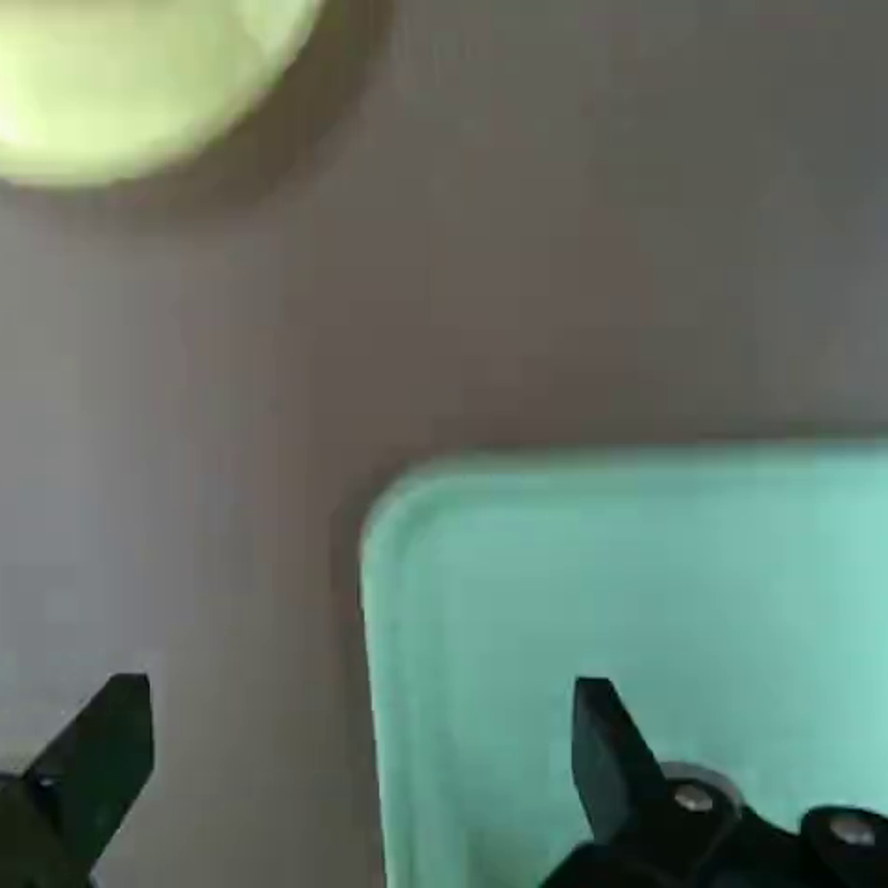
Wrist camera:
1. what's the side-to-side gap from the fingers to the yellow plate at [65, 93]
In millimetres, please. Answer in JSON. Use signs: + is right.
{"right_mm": -104}
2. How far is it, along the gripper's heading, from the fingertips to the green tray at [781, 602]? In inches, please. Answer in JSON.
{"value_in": 3.2}
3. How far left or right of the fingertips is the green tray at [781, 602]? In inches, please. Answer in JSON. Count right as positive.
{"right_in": 5.2}
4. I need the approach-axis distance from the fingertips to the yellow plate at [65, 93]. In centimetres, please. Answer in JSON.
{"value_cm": 9.6}
